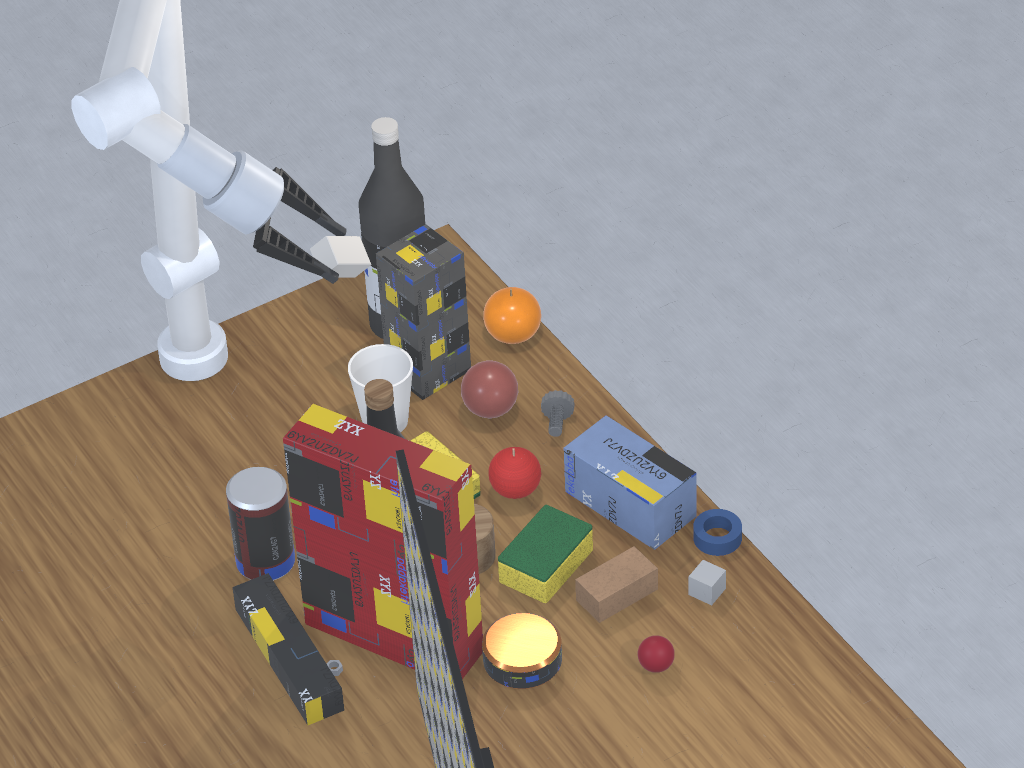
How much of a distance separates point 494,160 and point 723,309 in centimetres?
52.6

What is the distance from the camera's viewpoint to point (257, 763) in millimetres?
3456

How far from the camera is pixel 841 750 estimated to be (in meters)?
3.438

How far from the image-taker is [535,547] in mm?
3610

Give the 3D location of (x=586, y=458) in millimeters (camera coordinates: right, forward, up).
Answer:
(83, 3663, -83)

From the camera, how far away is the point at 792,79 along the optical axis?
18.325ft

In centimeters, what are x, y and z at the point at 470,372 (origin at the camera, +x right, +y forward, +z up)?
(-4.8, 378.9, 1.3)

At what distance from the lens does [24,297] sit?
5259 mm

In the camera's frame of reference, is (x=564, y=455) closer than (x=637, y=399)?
Yes

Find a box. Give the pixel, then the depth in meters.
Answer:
(288, 649), 3.519 meters

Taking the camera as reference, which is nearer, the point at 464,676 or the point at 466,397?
the point at 464,676

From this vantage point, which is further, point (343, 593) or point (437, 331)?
point (437, 331)

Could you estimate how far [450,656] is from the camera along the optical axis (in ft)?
9.756

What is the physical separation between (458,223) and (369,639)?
1879 millimetres

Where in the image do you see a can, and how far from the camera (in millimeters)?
(260, 523), 3575 millimeters

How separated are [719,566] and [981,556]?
1224 mm

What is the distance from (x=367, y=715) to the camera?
349.8cm

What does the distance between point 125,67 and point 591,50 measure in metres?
2.387

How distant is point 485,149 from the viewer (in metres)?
5.482
